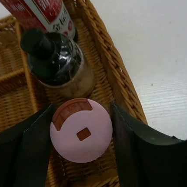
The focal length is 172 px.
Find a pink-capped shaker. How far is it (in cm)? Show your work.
Pixel: (83, 135)
Edges: (81, 98), (81, 162)
Apparent size = 162 - 98 = 64 px
True size: about 4.4 cm
Distance from the camera = focal length * true size / apparent size = 172 * 4.4 / 64 = 11.8 cm
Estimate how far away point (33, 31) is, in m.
0.156
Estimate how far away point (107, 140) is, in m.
0.116
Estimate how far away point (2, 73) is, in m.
0.321
